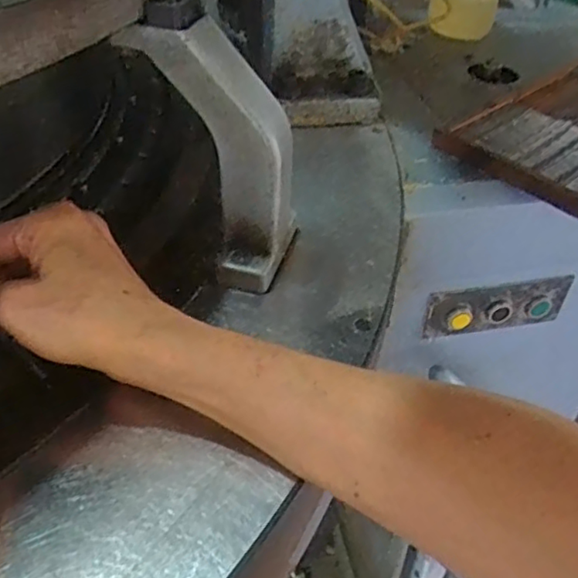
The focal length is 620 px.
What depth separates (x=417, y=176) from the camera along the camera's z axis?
531mm

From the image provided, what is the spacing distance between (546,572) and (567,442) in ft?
0.176

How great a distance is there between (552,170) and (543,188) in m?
0.024

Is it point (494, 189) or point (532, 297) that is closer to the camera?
point (494, 189)

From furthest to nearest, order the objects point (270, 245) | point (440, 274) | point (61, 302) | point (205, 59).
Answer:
point (440, 274), point (270, 245), point (205, 59), point (61, 302)

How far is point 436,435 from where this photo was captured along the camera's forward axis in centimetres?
27.2

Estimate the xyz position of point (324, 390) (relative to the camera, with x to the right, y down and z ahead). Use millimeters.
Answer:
(17, 47, 289)

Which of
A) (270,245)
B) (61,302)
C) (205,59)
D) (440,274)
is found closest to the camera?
(61,302)

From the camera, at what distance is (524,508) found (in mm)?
255

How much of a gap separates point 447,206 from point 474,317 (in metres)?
0.158

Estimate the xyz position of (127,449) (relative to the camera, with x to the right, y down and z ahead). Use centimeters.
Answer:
(-8.3, 8.2, 31.8)

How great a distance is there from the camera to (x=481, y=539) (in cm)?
26.4

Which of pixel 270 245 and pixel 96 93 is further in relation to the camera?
pixel 96 93

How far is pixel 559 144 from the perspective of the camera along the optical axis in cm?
55.9

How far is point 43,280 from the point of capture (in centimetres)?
30.1

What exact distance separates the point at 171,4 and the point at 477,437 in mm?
267

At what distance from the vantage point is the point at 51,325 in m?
0.299

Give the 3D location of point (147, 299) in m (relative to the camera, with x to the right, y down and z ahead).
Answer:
(-0.072, 0.005, 0.317)

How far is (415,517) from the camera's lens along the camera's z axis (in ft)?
0.904

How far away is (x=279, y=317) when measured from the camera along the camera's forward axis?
1.311ft

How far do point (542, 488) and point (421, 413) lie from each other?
2.26 inches

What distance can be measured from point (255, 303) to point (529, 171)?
28.0 cm

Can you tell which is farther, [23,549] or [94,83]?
[94,83]
